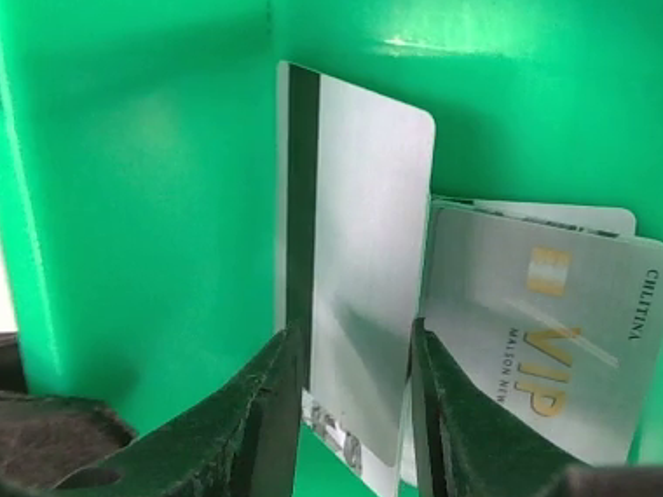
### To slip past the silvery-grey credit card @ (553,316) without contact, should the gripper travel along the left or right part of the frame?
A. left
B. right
A. left

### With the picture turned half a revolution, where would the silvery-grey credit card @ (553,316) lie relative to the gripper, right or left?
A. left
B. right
A. left

